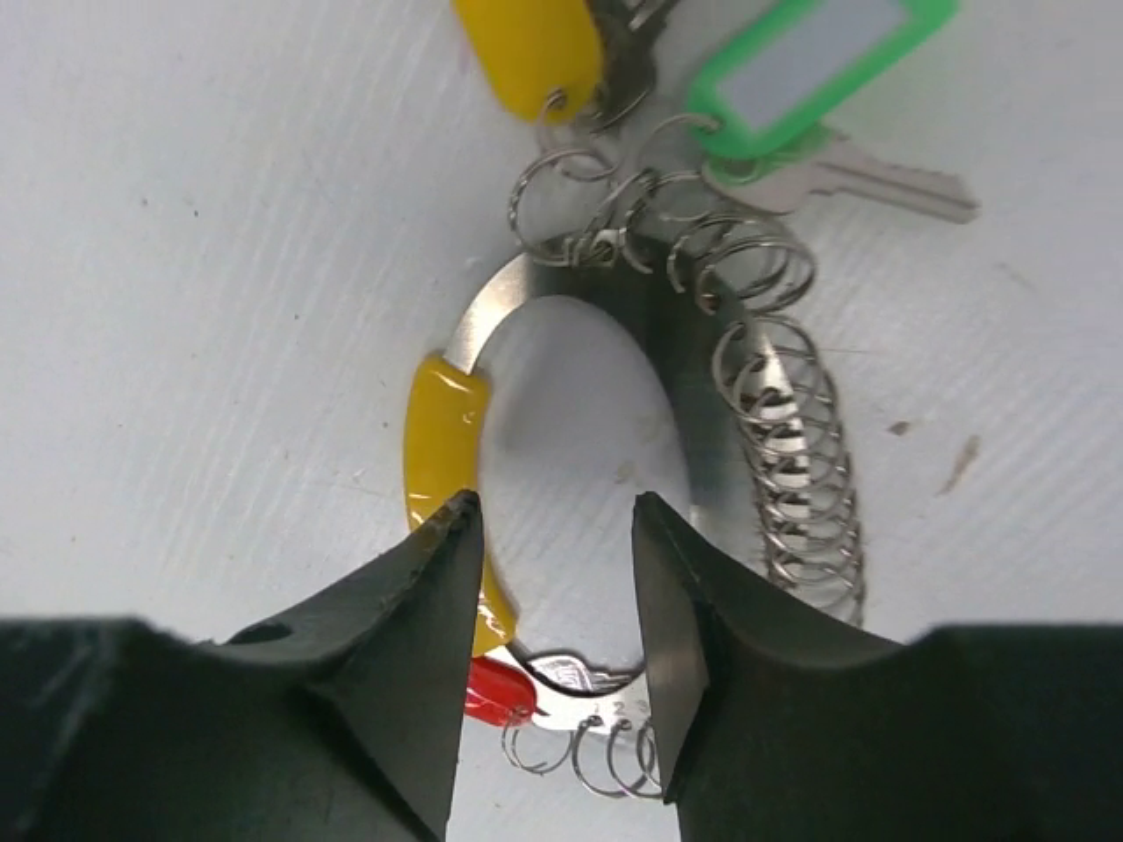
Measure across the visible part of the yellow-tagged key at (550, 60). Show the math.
Physical size ≈ 2.3 cm
Opposite edges: (481, 60), (602, 60)
Apparent size = 602 − 481 = 121 px
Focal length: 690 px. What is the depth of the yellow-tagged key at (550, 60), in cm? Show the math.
Distance from the camera = focal length × physical size ÷ apparent size = 690 × 2.3 ÷ 121 = 13.1 cm
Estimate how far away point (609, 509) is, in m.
0.16
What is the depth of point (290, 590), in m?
0.19
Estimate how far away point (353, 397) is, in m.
0.16
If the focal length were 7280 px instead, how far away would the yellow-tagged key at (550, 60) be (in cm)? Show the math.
Distance from the camera = focal length × physical size ÷ apparent size = 7280 × 2.3 ÷ 121 = 138.4 cm
